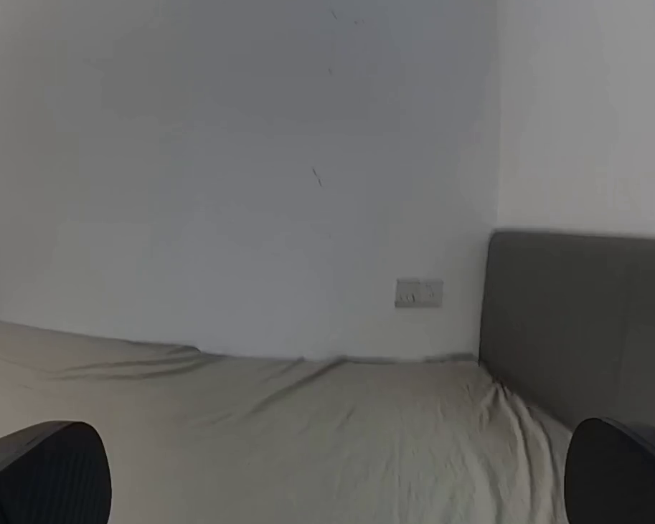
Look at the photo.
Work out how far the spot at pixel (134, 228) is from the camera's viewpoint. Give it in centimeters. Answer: Roughly 136.0 cm from the viewpoint.
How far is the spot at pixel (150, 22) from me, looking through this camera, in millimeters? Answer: Its depth is about 1281 mm.
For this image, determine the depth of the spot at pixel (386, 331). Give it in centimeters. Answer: Roughly 146.1 cm.
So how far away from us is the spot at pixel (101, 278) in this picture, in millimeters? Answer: It's 1370 mm away.
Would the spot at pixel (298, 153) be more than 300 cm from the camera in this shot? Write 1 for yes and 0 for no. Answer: 0
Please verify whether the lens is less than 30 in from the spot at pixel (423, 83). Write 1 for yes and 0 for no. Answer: 0
